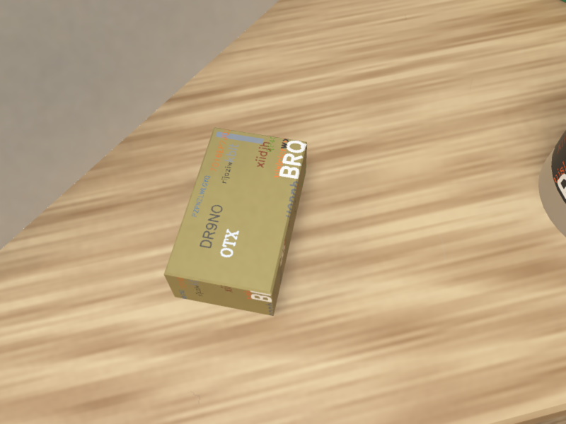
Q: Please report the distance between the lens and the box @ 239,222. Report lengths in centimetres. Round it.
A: 22 cm
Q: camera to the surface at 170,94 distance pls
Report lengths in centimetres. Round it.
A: 28 cm
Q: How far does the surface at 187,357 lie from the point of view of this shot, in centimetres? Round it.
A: 22 cm
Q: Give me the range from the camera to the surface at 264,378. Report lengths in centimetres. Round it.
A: 21 cm
